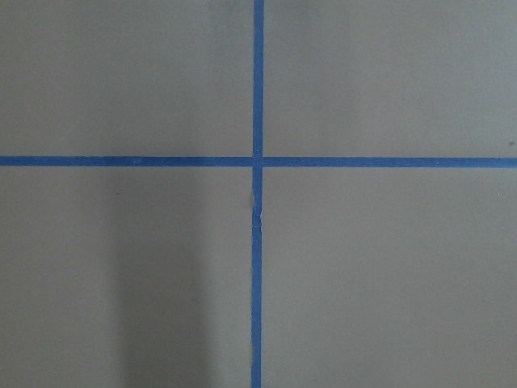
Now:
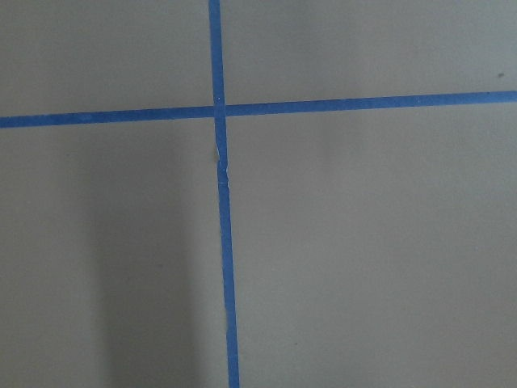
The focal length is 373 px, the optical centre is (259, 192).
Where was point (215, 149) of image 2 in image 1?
[251, 195]
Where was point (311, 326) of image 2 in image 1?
[330, 364]
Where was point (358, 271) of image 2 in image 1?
[376, 315]
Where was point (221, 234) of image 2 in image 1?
[252, 274]
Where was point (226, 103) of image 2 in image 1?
[264, 155]
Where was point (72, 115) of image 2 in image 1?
[124, 158]
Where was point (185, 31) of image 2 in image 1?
[231, 90]
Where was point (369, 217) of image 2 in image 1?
[388, 265]
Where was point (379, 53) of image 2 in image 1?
[403, 118]
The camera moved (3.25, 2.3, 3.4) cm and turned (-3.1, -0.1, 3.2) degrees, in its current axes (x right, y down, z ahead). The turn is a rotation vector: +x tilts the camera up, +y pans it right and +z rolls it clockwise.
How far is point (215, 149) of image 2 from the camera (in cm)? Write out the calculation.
Same point in image 1: (251, 195)
Lens distortion: small
With the camera's turn undone = (251, 195) rotated by (3.1, 0.1, -3.2) degrees = (251, 175)
Disparity in x = 251 - 215 = 36 px
Pixels from centre = 251 - 259 = -8 px
Depth = (focal length * move right - pixels from centre * move ahead) / disparity = (373 * 3.25 - (-8) * 3.4) / 36 = (1212.25 - (-27.2)) / 36 = 1239.45 / 36 = 34.4 cm
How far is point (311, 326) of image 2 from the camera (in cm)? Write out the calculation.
Same point in image 1: (330, 364)
Lens distortion: small
With the camera's turn undone = (330, 364) rotated by (3.1, 0.1, -3.2) degrees = (338, 336)
Disparity in x = 338 - 311 = 27 px
Pixels from centre = 338 - 259 = 79 px
Depth = (focal length * move right - pixels from centre * move ahead) / disparity = (373 * 3.25 - 79 * 3.4) / 27 = (1212.25 - 268.6) / 27 = 943.65 / 27 = 34.9 cm
